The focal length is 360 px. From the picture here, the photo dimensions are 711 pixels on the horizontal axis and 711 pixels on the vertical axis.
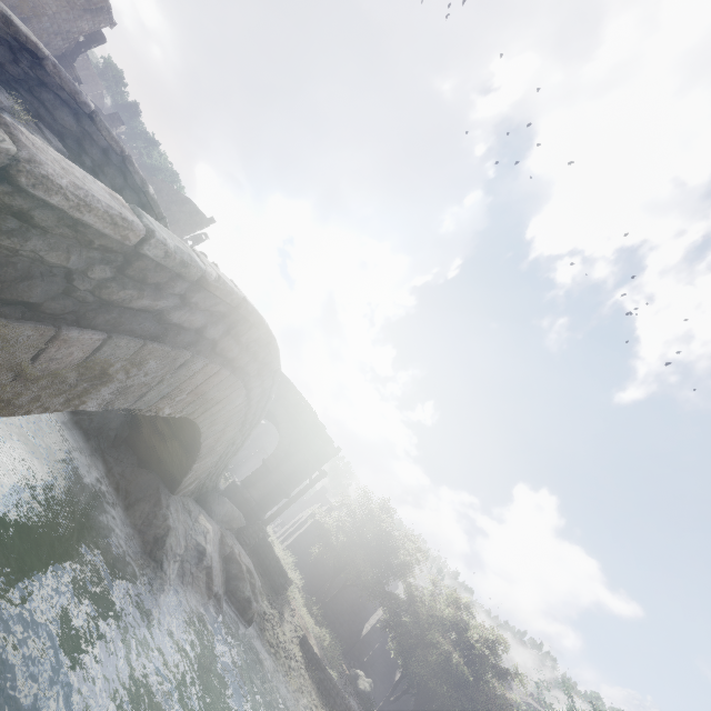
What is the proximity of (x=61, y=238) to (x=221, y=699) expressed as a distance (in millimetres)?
12191

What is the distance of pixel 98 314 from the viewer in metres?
2.52

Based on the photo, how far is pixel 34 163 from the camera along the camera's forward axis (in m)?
1.55

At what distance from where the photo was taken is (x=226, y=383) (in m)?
5.12

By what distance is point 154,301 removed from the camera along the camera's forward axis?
2805 millimetres

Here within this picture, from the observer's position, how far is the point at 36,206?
1707mm

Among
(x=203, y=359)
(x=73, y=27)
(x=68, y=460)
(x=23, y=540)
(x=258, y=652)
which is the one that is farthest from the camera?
(x=73, y=27)

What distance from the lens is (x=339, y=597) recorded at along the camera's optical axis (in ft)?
104

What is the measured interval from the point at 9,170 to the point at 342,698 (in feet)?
66.9

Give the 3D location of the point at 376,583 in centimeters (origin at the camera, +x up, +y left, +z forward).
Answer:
(-1579, -142, 2459)

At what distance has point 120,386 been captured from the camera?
3312 millimetres

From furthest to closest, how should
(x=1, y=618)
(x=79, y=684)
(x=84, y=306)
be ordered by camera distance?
(x=79, y=684), (x=1, y=618), (x=84, y=306)

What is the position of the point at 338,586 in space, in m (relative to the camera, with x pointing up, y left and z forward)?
(-20.46, 1.53, 31.55)

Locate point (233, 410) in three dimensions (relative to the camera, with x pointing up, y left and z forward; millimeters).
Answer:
(-992, 2195, 6414)

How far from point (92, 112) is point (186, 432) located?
553 cm

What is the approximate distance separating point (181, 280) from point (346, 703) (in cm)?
1950

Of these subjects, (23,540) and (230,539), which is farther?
(230,539)

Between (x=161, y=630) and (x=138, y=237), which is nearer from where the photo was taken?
(x=138, y=237)

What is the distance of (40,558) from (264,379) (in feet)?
17.9

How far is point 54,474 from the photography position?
7273mm

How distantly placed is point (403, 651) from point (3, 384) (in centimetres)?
2786

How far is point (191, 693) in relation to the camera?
26.9ft
